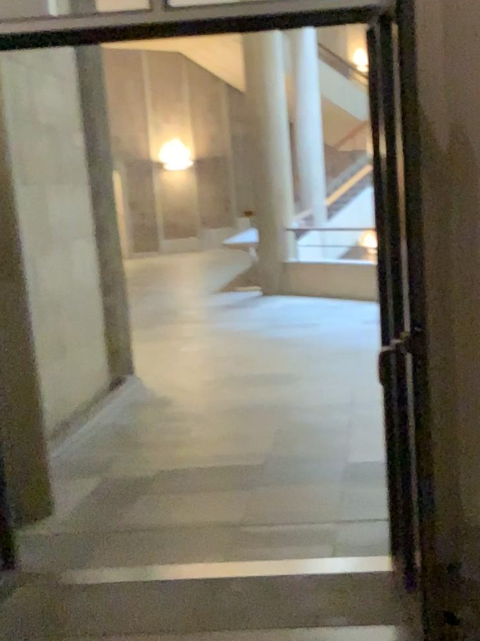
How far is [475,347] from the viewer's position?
3.49 m

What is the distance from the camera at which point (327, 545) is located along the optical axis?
445cm

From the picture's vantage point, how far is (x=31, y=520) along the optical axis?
4.99 meters

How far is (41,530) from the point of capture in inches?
192

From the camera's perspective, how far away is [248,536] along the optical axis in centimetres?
463

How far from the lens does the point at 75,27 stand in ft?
13.6

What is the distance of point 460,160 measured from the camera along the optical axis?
11.5 feet

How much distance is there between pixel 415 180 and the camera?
3.25 m

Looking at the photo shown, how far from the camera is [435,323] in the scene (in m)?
3.54
